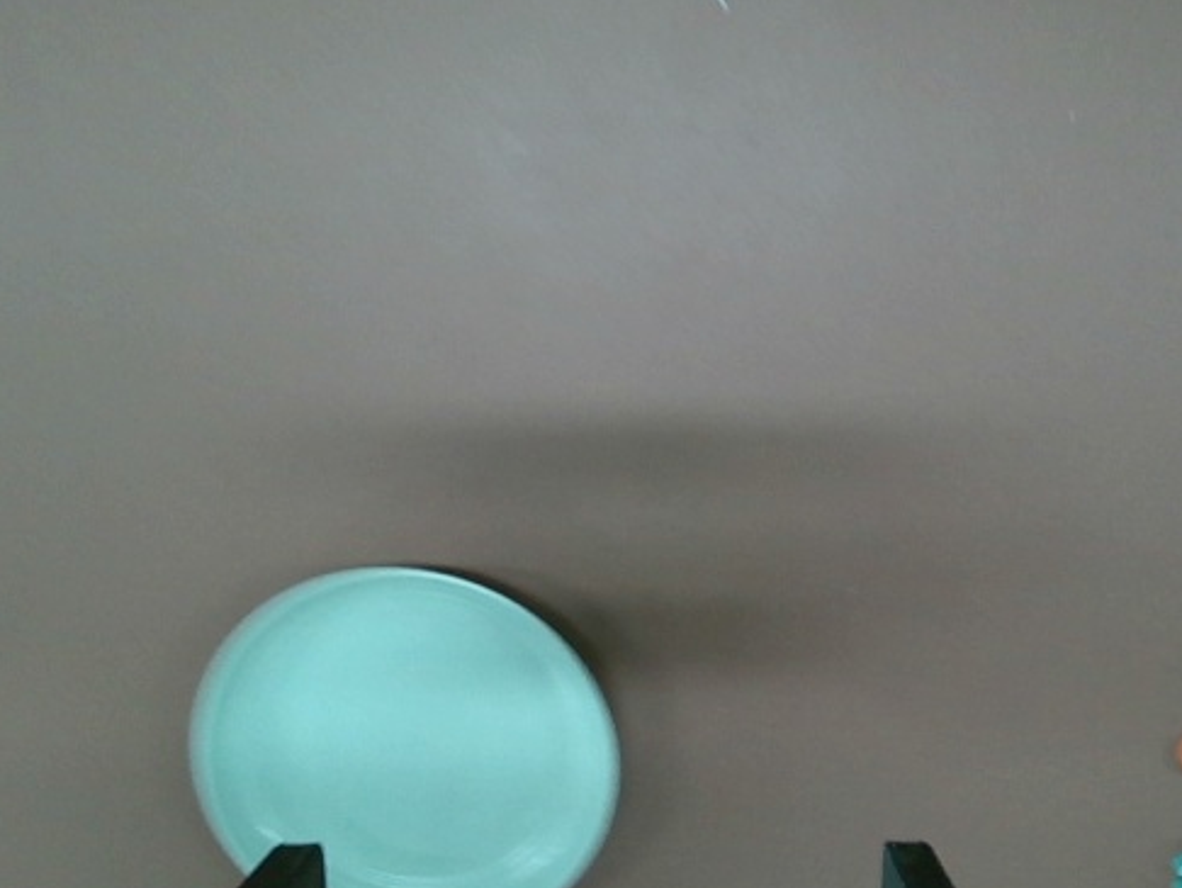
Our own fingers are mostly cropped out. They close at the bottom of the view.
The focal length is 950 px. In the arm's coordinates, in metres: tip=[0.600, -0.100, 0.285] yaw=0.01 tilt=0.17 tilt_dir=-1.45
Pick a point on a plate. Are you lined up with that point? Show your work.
Plate: at (392, 716)
Spot straight below the gripper: (631, 482)
Error right in the image ≈ -0.121 m
Error up in the image ≈ -0.113 m
Image right, in the arm's axes = (cos(yaw), sin(yaw)) = (cos(0.01), sin(0.01)) = (1.000, 0.010)
Image up, in the arm's axes = (-sin(yaw), cos(yaw)) = (-0.010, 1.000)
Move = error right × image right + error up × image up = -0.121 × (1.000, 0.010) + (-0.113) × (-0.010, 1.000) = (-0.120, -0.114) m
Goal = tip + move = (0.600, -0.100) + (-0.120, -0.114) = (0.480, -0.214) m
Length of the move = √((-0.120)² + (-0.114)²) = 0.166 m
Lined up (within 0.02 m)? 0.166 ≥ 0.02, so no
